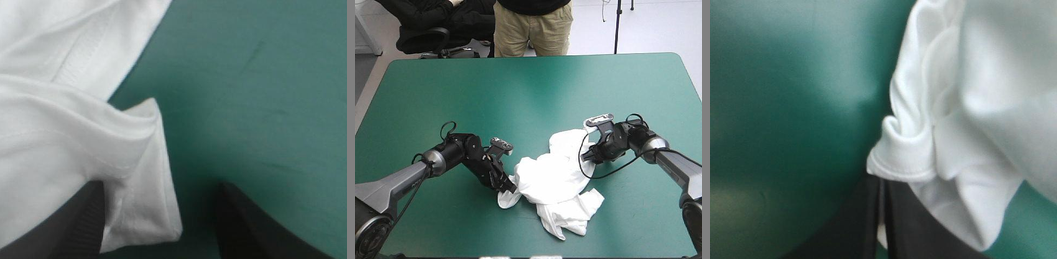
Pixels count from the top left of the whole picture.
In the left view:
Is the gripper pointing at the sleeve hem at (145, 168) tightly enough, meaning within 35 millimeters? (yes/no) yes
